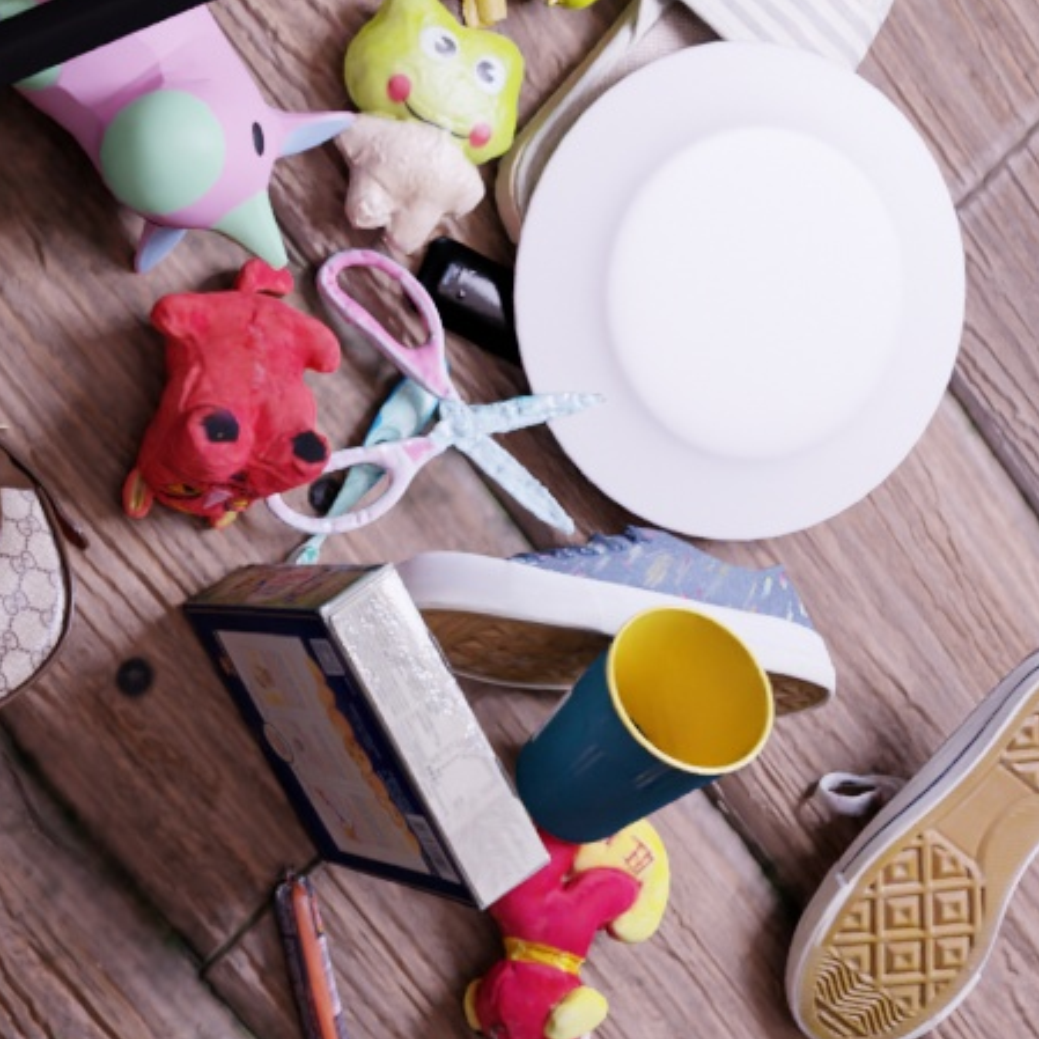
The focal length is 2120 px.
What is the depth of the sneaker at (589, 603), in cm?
100.6
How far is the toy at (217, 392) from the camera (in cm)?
95.0
